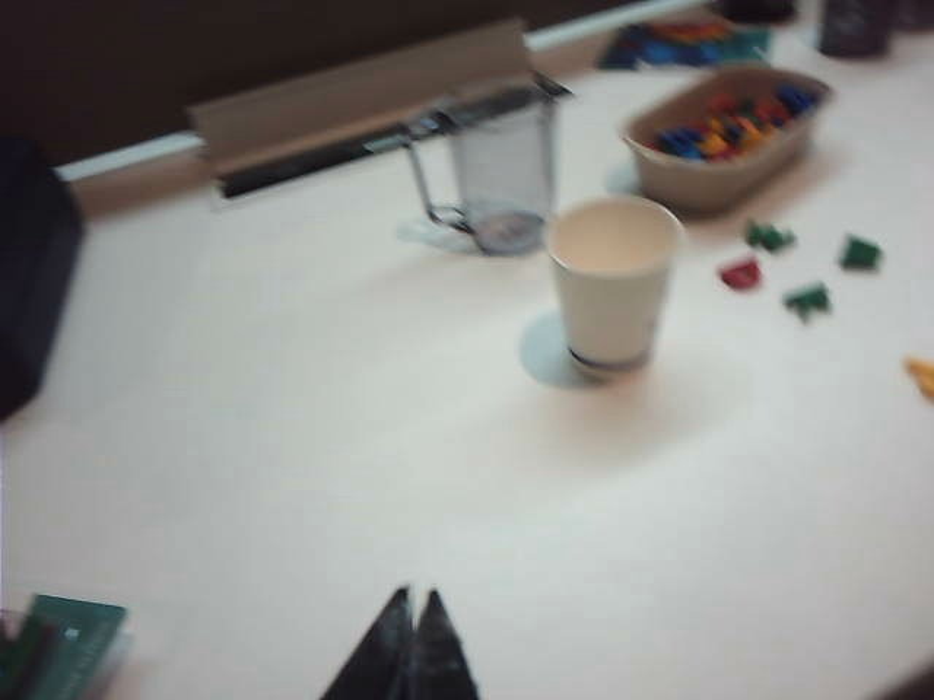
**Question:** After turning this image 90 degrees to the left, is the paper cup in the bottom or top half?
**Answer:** top

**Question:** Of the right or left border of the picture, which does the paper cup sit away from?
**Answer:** left

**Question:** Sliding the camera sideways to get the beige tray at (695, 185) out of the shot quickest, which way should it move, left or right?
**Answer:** left

